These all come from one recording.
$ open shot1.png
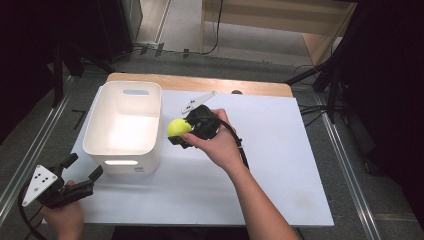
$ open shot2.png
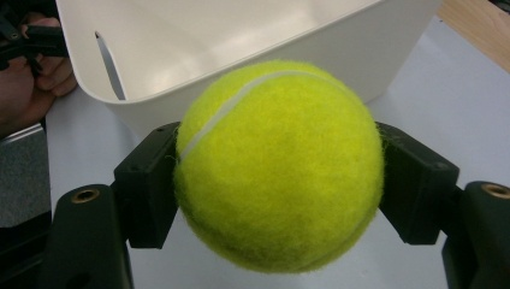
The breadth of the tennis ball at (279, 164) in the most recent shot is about 0.07 m.
